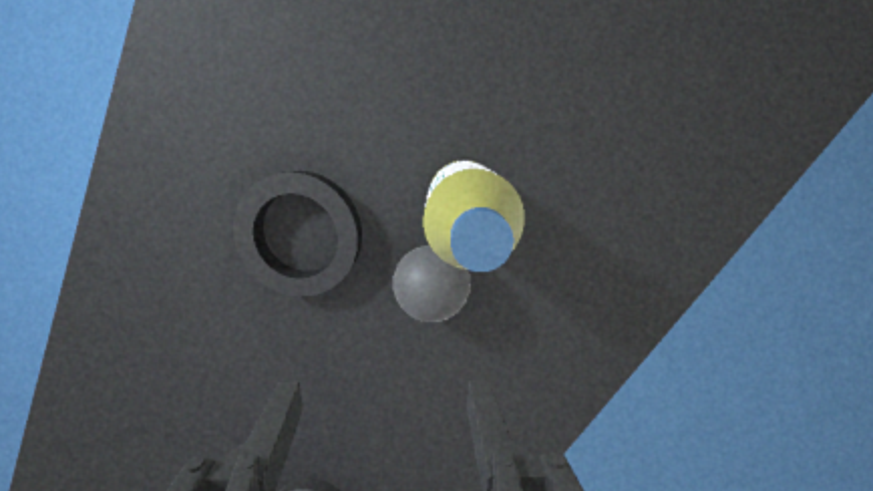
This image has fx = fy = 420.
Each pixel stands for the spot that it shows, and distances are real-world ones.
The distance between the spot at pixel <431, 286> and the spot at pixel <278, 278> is 146 mm.
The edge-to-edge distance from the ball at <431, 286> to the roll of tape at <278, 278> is 38 mm.
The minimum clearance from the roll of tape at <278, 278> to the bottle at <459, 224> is 65 mm.
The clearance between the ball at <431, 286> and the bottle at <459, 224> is 12 mm.
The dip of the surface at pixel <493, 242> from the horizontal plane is 0 degrees.
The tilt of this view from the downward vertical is 13 degrees.
